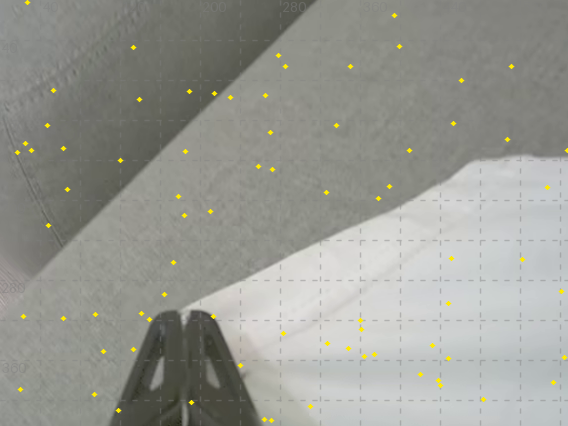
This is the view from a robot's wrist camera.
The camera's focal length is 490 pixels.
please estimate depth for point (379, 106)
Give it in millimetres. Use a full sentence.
From the viewpoint of this photo, point (379, 106) is 220 mm away.

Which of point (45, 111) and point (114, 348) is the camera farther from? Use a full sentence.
Of point (45, 111) and point (114, 348), the more distant from the viewpoint is point (45, 111).

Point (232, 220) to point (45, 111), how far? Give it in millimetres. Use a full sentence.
Going straight from point (232, 220) to point (45, 111) covers 173 mm.

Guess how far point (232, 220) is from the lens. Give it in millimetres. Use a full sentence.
In camera coordinates, point (232, 220) has a depth of 194 mm.

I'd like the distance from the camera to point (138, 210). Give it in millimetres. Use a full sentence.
The camera is separated from point (138, 210) by 209 mm.

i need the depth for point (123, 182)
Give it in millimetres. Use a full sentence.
In this image, the depth of point (123, 182) is roughly 336 mm.

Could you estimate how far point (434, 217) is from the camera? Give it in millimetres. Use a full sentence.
From where the picture was taken, point (434, 217) is about 174 mm away.

